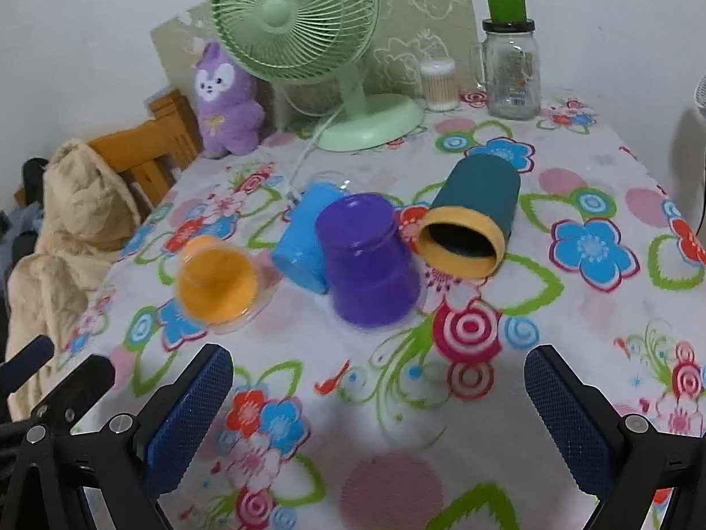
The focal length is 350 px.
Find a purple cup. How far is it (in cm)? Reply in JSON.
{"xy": [366, 268], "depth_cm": 21.5}
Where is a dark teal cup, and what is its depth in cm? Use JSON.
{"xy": [472, 216], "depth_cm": 23.2}
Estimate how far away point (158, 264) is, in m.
0.38
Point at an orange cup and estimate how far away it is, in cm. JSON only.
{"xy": [216, 284], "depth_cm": 29.4}
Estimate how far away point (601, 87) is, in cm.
50.4
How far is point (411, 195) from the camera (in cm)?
36.4
